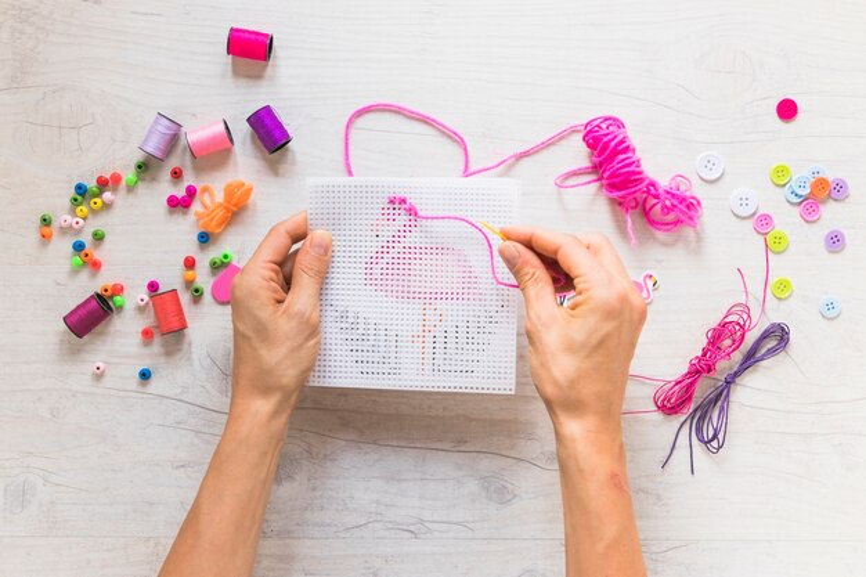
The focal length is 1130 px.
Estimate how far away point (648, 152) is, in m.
0.985
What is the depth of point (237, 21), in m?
0.991
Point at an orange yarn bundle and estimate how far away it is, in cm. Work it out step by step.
Pixel: (223, 206)
Opposite edges: (198, 224), (251, 183)
Size in the image = sqrt((251 - 198)^2 + (224 - 183)^2) = 67 px
True size ≈ 5.8 cm
Depth = focal length * true size / size in the image = 1130 * 5.8 / 67 = 97.8 cm
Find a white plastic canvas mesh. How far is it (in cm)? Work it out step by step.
Pixel: (414, 285)
Opposite edges: (386, 180), (441, 388)
Size in the image = sqrt((441 - 386)^2 + (388 - 180)^2) = 215 px
True size ≈ 17.4 cm
Depth = focal length * true size / size in the image = 1130 * 17.4 / 215 = 91.5 cm
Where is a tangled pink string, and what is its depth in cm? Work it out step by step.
Pixel: (601, 158)
Opposite edges: (354, 111), (697, 199)
Size in the image = sqrt((697 - 354)^2 + (199 - 111)^2) = 354 px
True size ≈ 30.2 cm
Depth = focal length * true size / size in the image = 1130 * 30.2 / 354 = 96.4 cm
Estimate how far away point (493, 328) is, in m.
0.920
